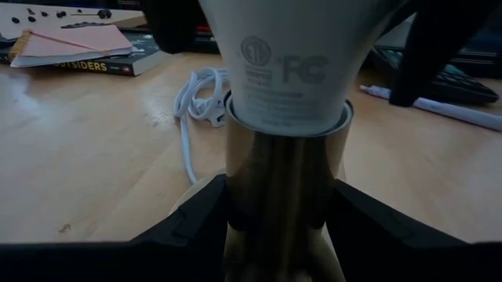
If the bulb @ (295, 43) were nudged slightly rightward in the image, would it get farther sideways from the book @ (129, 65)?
yes
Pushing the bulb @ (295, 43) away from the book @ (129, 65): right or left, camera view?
right
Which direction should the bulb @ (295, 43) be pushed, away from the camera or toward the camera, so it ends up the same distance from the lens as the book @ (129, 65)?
away from the camera
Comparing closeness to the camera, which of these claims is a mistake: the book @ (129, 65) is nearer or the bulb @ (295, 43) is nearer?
the book is nearer
